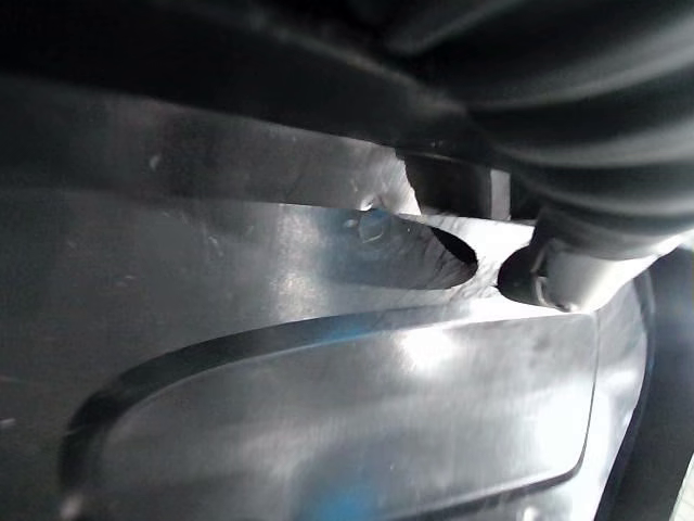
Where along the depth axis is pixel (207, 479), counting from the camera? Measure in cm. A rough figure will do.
8 cm

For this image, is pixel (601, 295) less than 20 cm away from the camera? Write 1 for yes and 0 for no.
1

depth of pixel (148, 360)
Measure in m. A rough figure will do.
0.07 m

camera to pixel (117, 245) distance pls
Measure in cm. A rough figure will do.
7 cm

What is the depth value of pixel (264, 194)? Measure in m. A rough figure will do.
0.08 m

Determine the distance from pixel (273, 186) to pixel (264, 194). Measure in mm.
3 mm

